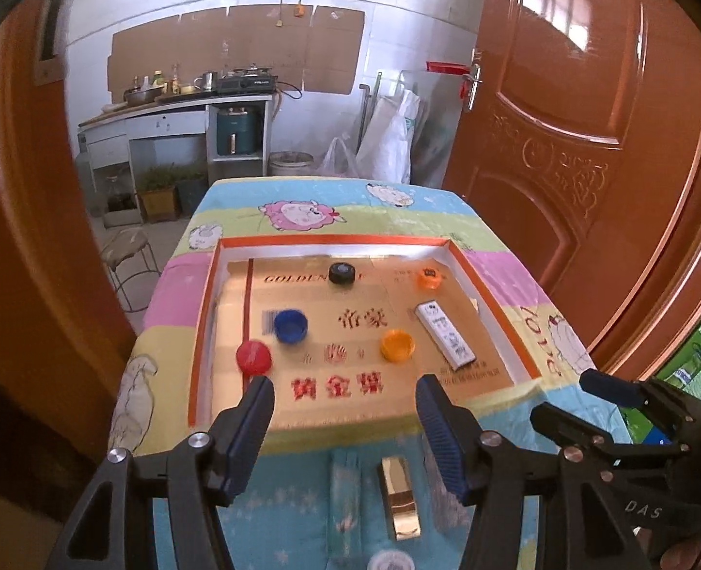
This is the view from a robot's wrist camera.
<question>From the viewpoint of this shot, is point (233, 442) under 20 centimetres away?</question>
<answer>Yes.</answer>
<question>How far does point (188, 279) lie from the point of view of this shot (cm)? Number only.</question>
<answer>30.4</answer>
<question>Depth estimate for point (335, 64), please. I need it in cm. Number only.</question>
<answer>159.5</answer>
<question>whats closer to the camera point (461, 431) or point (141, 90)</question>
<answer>point (461, 431)</answer>
